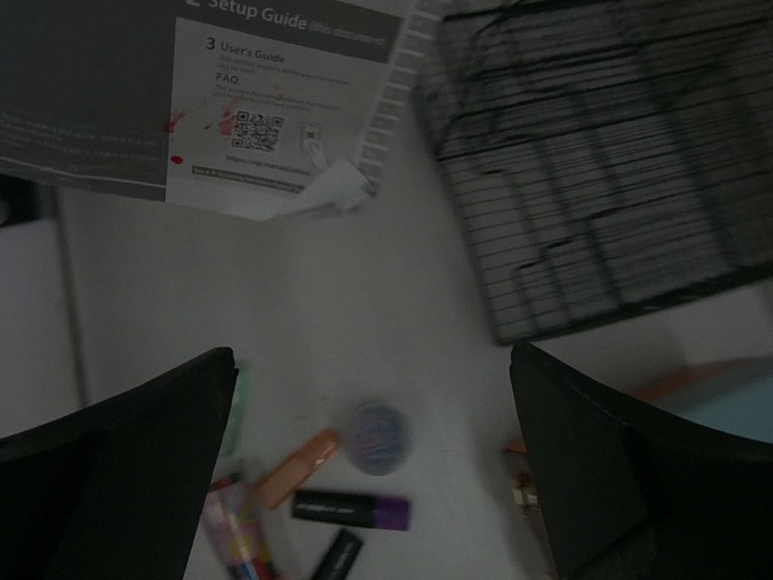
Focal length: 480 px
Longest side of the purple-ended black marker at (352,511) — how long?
About 10 cm, I think.
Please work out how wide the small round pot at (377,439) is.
Close to 6 cm.
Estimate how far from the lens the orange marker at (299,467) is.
Around 42 cm.
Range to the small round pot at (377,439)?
The small round pot at (377,439) sits about 40 cm away.
